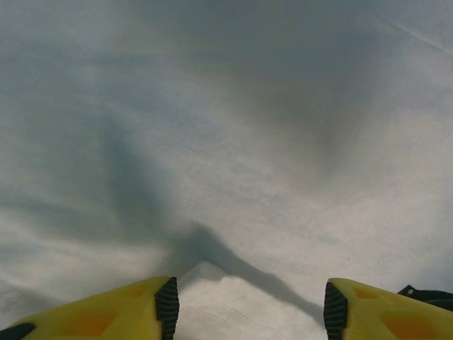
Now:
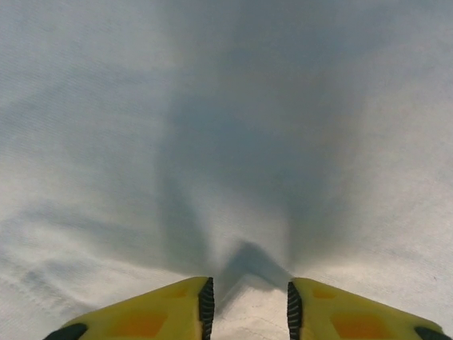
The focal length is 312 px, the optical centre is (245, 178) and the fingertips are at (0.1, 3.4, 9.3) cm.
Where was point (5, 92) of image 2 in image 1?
out of view
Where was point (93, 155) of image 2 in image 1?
[47, 134]
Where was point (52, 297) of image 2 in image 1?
out of view
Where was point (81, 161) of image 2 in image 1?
[32, 139]
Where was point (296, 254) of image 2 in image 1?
[254, 242]
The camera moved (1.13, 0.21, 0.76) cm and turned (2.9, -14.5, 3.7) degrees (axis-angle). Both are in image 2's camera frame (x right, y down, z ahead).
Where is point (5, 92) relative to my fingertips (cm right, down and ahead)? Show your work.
Same point in image 1: out of view, so can't triangulate
Estimated depth ≈ 8.2 cm
Right of the camera = (x - centre x) × depth / focal length = (5 - 245) × 8.2 / 312 = -6.3 cm
Down from the camera = (y - centre y) × depth / focal length = (92 - 178) × 8.2 / 312 = -2.3 cm
Offset = (right, down, depth) - fingertips = (-6.3, -2.3, 8.2) - (0.1, 3.4, 9.3) = (-6.4, -5.7, -1.1) cm
Between the fingers? no
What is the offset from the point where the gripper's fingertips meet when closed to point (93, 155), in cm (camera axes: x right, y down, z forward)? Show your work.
Same point in image 1: (47, 134)
Lens distortion: small
With the camera's turn undone = (47, 134) rotated by (-2.9, 14.5, -3.7) degrees = (143, 163)
Disparity in x = 143 - 93 = 50 px
Pixels from centre = 143 - 245 = -102 px
Depth = (focal length × move right - pixels from centre × move ahead) / disparity = (312 × 1.13 - (-102) × 0.76) / 50 = (352.56 - (-77.52)) / 50 = 430.08 / 50 = 8.6 cm
Right of the camera = (x - centre x) × depth / focal length = (93 - 245) × 8.6 / 312 = -4.2 cm
Down from the camera = (y - centre y) × depth / focal length = (155 - 178) × 8.6 / 312 = -0.6 cm
Offset = (right, down, depth) - fingertips = (-4.2, -0.6, 8.6) - (0.1, 3.4, 9.3) = (-4.3, -4.0, -0.7) cm
Between the fingers? no
